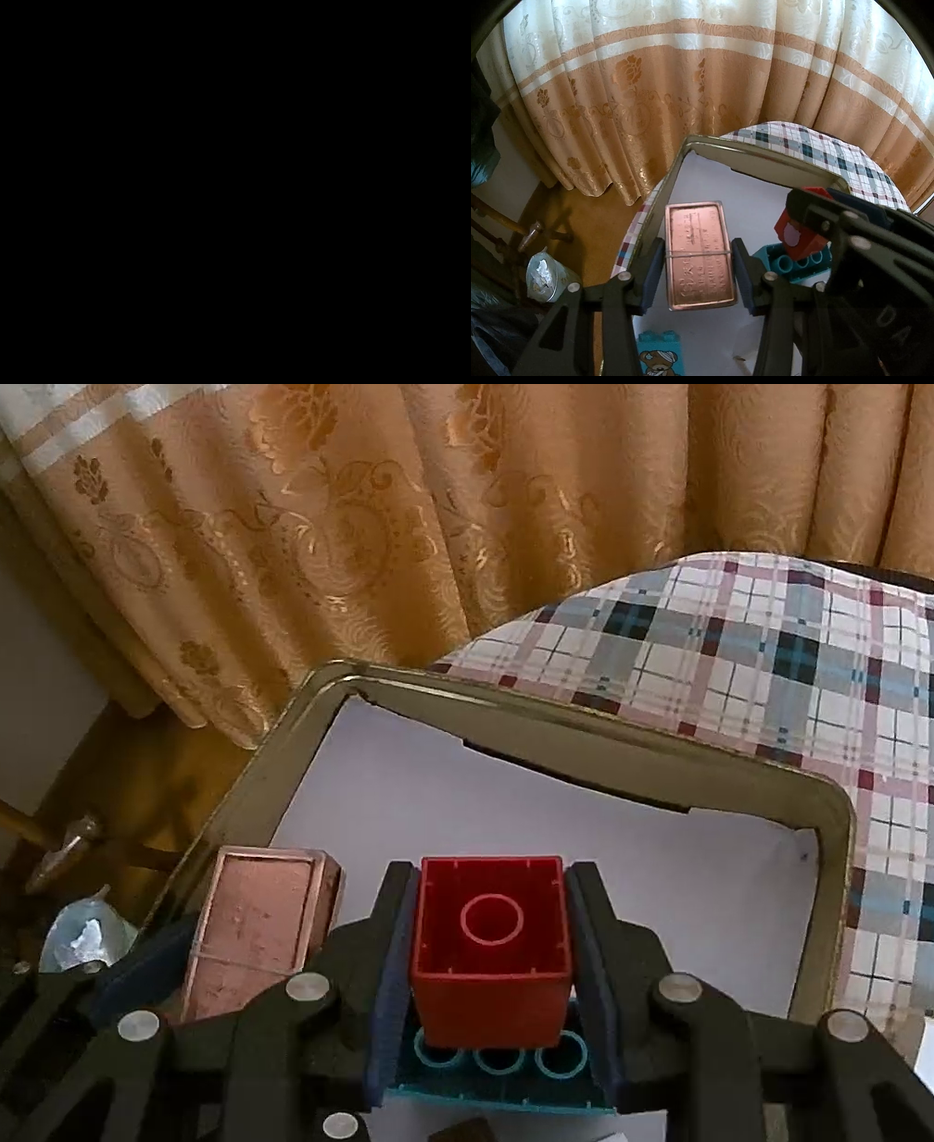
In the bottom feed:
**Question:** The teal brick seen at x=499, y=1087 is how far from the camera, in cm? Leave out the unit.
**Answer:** 12.7

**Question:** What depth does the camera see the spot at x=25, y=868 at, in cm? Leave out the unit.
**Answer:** 81.9

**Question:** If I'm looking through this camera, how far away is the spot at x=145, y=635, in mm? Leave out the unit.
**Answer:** 800

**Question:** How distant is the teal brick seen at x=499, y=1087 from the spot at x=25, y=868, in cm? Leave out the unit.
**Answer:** 109.4

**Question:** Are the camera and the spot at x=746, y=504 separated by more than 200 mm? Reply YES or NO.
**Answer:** YES

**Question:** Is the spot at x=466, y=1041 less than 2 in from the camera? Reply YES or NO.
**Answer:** NO

